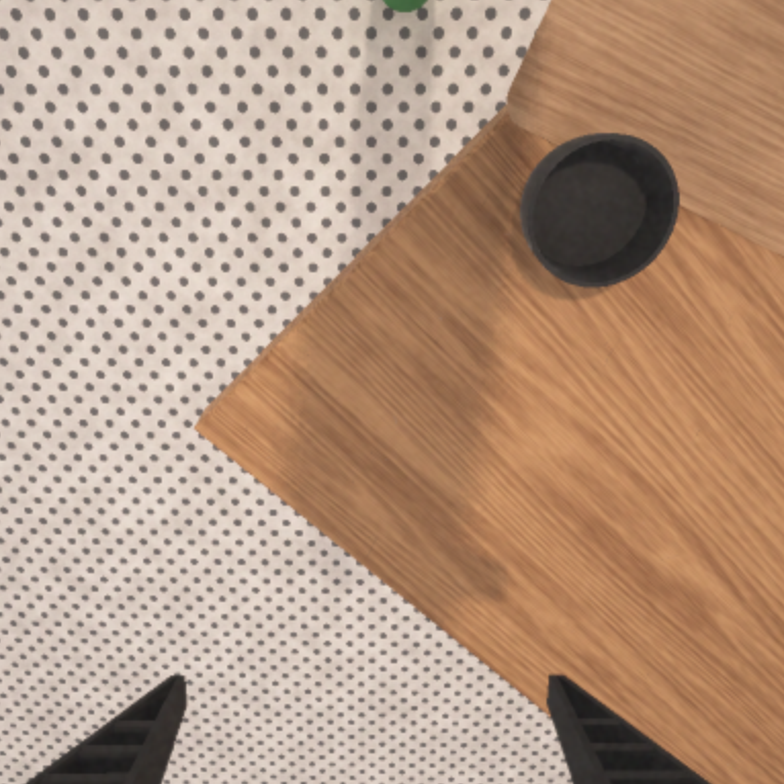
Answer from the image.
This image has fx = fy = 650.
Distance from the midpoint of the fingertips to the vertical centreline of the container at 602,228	0.121 metres
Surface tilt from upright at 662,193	3°
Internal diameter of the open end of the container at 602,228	0.057 metres
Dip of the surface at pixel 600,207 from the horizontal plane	0°
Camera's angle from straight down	24°
